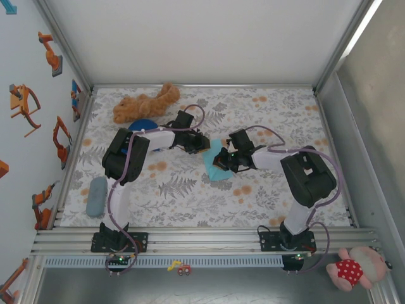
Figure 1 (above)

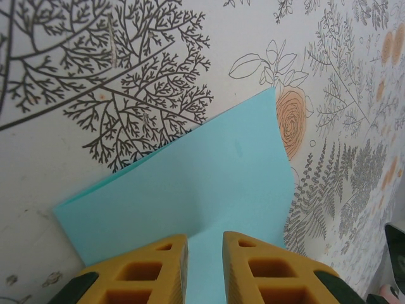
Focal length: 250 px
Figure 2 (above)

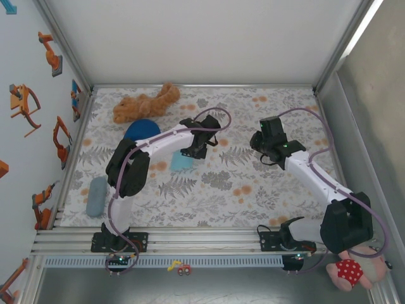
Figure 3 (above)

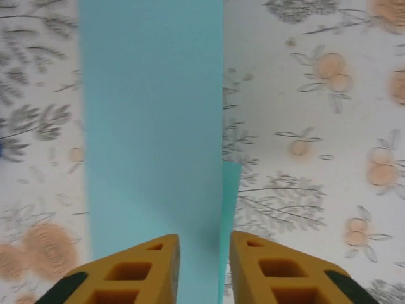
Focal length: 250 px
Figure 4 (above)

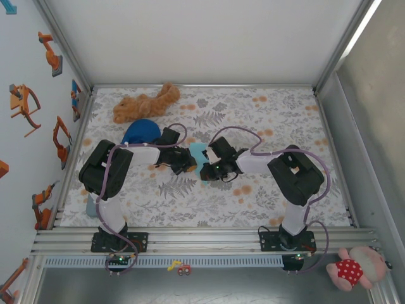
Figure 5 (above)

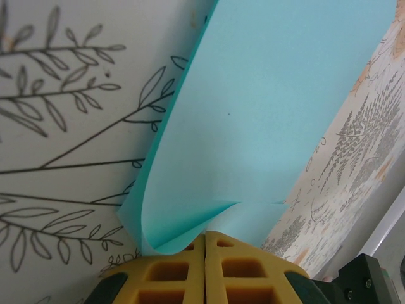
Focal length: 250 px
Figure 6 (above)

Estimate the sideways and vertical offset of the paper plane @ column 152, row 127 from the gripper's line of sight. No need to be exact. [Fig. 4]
Just 3 centimetres left and 2 centimetres up.
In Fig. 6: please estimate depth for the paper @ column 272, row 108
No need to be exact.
Estimated at 8 centimetres.
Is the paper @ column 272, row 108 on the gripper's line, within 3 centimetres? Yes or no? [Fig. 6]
no
